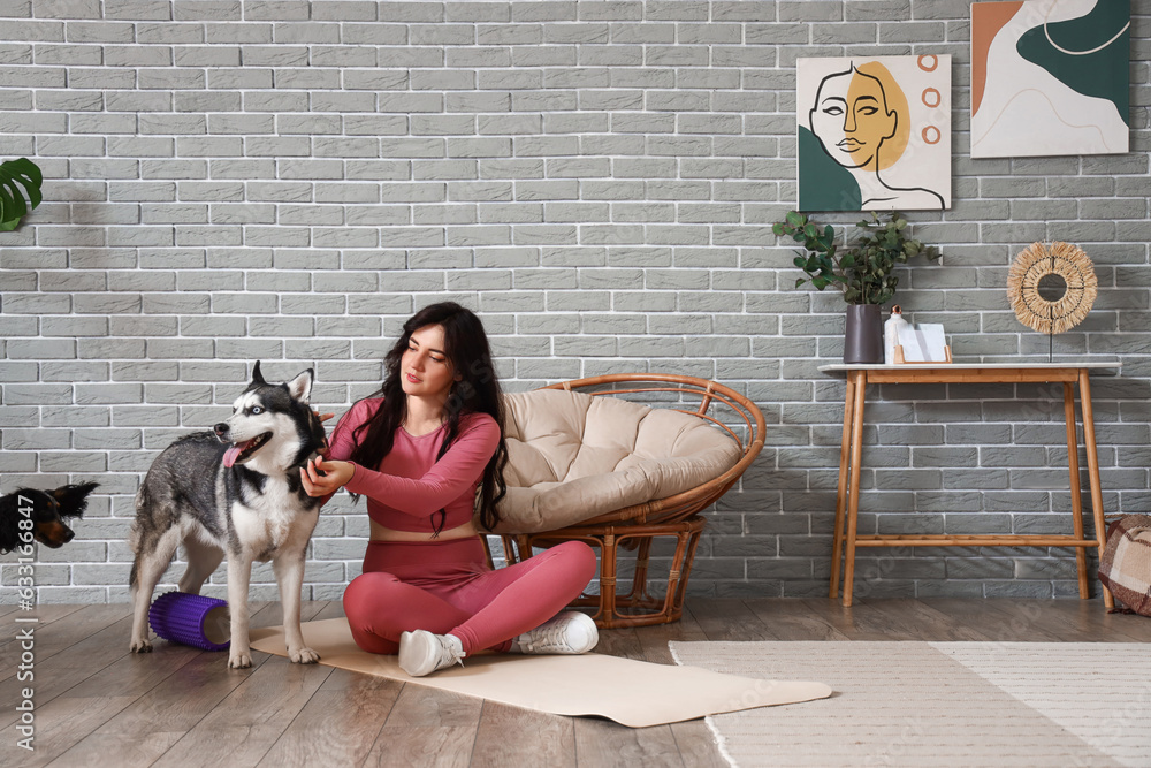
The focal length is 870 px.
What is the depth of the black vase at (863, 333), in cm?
296.5
